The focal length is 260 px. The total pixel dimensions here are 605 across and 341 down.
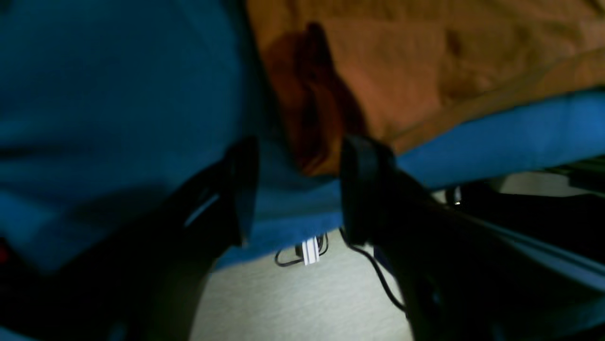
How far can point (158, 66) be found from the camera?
121 millimetres

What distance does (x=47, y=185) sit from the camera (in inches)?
4.59

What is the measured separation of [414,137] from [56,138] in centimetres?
18.5

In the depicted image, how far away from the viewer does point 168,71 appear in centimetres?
12.2

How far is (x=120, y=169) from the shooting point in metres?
0.125

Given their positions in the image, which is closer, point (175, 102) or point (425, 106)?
point (175, 102)

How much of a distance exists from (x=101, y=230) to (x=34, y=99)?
2.56 inches

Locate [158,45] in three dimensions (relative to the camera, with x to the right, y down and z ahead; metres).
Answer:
(-0.070, -0.059, 0.119)

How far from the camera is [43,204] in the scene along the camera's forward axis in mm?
118

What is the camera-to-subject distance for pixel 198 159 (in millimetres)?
135

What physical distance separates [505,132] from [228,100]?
0.683 feet

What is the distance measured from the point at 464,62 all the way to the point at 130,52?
0.629 feet

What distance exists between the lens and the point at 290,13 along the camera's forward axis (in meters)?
0.134

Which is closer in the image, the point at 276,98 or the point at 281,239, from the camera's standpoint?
the point at 276,98

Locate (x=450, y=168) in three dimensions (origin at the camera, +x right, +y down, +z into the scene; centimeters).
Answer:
(10.7, -0.4, 19.2)

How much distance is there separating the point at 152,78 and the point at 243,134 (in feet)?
0.161

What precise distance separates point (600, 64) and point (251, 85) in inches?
10.81

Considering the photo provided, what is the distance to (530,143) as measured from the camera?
0.698 ft

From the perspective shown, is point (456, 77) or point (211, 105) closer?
point (211, 105)

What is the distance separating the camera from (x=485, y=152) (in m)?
0.199

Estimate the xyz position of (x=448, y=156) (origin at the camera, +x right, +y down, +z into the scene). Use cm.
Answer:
(10.4, -1.2, 18.9)
